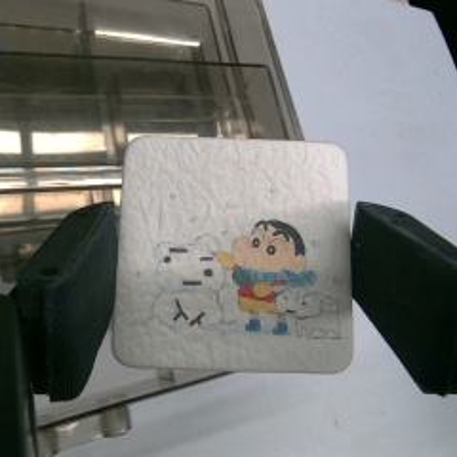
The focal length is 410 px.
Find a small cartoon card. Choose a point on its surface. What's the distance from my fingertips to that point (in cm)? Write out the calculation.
Where the fingertips would meet: pixel (242, 236), depth ≈ 11.2 cm
Small cartoon card: pixel (235, 271), depth ≈ 8.8 cm
Ahead = object depth - fingertip depth = 8.8 - 11.2 = -2.4 cm
Right of the fingertips ≈ -0.4 cm
Down from the fingertips ≈ 0.7 cm
Straight-line distance = sqrt(ahead^2 + right^2 + down^2) = sqrt((-2.4)^2 + (-0.4)^2 + 0.7^2) = 2.5 cm
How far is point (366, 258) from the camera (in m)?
0.088
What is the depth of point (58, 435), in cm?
13.0
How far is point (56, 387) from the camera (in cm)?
6.8
